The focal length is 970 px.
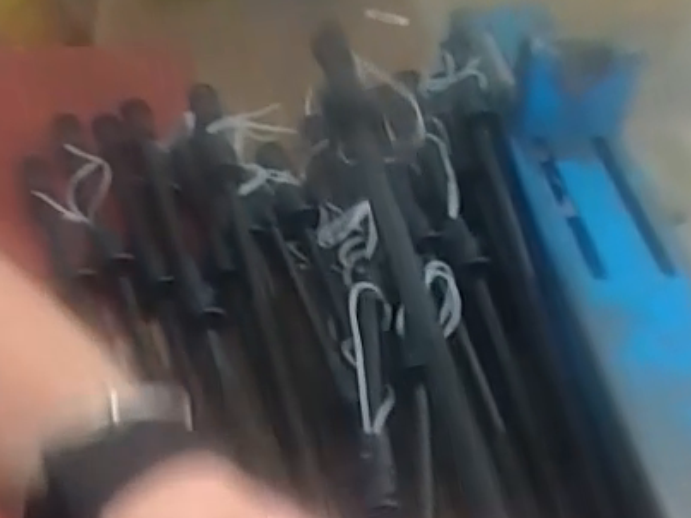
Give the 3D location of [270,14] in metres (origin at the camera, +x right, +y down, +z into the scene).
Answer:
(-0.075, -0.243, 0.964)

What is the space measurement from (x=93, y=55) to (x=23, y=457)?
845 millimetres

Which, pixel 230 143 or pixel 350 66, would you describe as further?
pixel 230 143

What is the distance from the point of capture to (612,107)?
0.613 metres

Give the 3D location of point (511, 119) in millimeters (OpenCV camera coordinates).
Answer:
(107, -90, 632)

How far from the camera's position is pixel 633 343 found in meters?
0.494

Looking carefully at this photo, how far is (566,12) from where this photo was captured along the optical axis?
101.9 centimetres

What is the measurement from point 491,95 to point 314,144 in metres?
0.140

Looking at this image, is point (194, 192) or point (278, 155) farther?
point (278, 155)

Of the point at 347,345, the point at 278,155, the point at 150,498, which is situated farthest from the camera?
the point at 278,155

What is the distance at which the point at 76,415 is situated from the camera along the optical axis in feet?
0.893

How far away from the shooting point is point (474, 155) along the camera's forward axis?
0.627 meters

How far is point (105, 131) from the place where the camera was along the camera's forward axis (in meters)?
0.675

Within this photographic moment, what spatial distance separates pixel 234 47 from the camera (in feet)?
3.303

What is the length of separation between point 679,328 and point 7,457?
0.357m

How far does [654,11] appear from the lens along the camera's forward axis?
104.3 centimetres

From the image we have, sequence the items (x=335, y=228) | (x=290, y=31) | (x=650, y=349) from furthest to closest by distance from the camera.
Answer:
(x=290, y=31) > (x=335, y=228) > (x=650, y=349)

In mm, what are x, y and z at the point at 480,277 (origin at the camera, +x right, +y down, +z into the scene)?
(81, 11, 588)

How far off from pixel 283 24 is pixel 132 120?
1.163 ft

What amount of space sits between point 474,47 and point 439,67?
0.136 ft

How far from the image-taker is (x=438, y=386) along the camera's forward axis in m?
0.580

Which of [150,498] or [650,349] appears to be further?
[650,349]

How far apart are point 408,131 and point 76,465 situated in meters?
0.300
